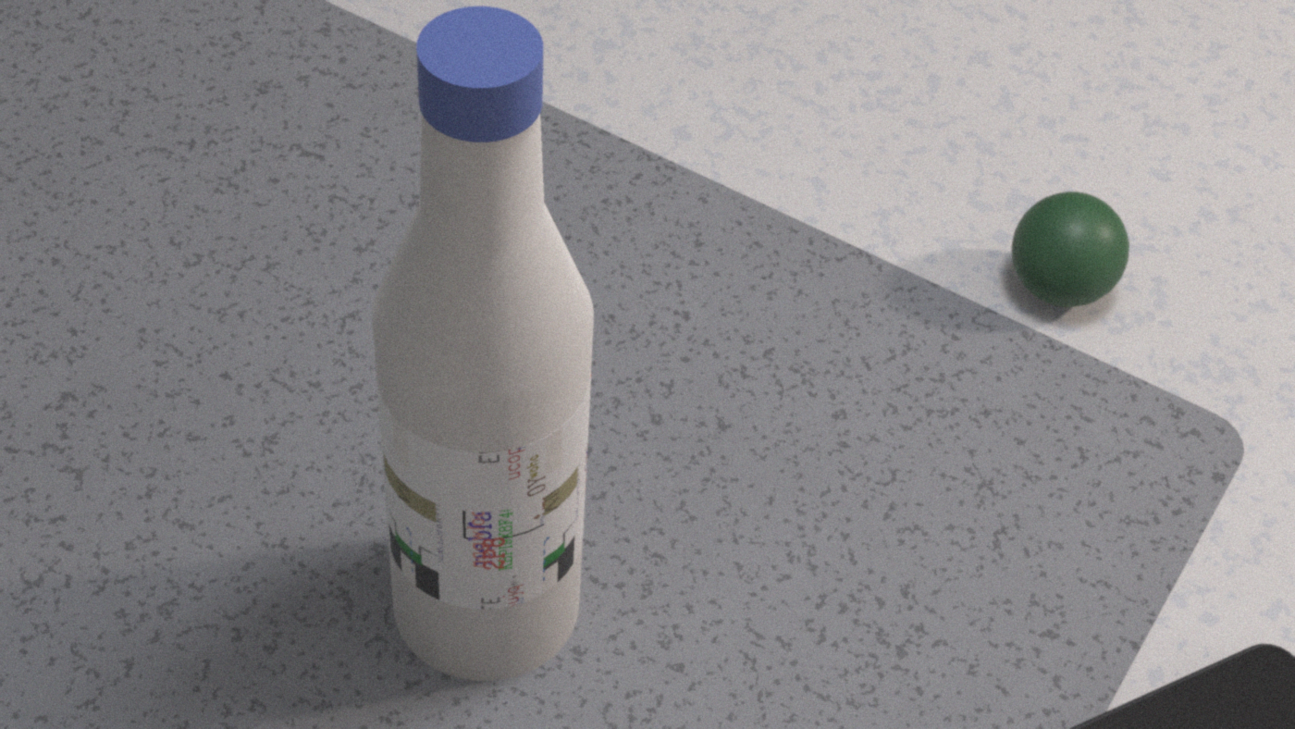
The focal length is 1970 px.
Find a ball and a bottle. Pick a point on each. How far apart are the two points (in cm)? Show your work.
Ball: at (1070, 249), depth ≈ 71.2 cm
Bottle: at (483, 368), depth ≈ 51.3 cm
Gap across the image ≈ 20.0 cm
Depth gap = 71.2 - 51.3 = 19.9 cm
Straight-line distance = sqrt(gap across the image^2 + depth gap^2) = sqrt(20.0^2 + 19.9^2) = 28.2 cm
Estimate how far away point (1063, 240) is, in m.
0.713
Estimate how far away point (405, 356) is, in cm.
51.8
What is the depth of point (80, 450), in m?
0.672
